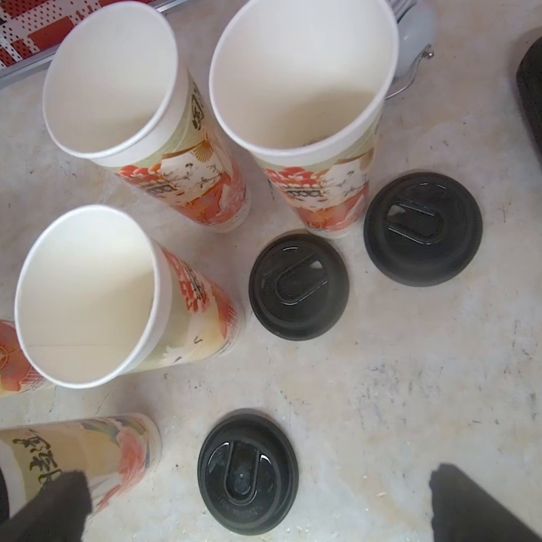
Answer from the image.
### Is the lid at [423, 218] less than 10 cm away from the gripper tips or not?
no

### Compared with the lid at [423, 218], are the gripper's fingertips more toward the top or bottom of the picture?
bottom

